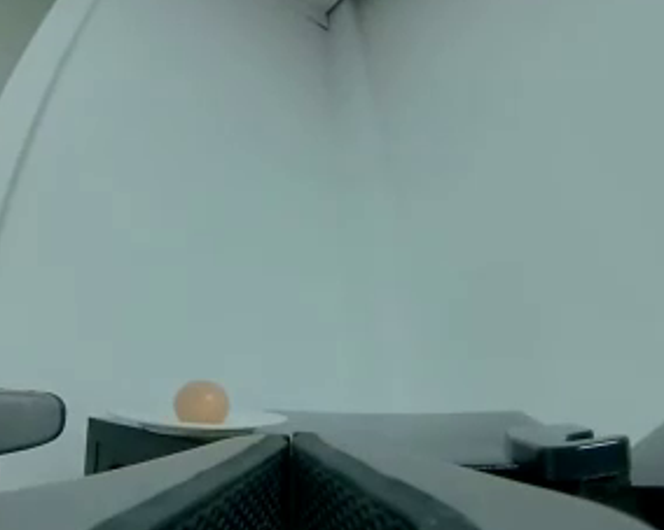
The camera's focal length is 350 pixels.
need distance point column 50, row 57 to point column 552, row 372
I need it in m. Straight-line distance, point column 50, row 57 to point column 552, row 372: 1.421 m.
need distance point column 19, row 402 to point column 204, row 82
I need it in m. Straight-line distance, point column 19, row 402 to point column 204, row 82: 1.088 m.
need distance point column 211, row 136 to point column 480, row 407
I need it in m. Straight-line distance, point column 211, row 136 to point column 480, row 407: 1.012 m.
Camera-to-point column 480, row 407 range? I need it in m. From the viewpoint of this photo, point column 480, row 407 is 0.809 m away.
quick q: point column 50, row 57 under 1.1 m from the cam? Yes.
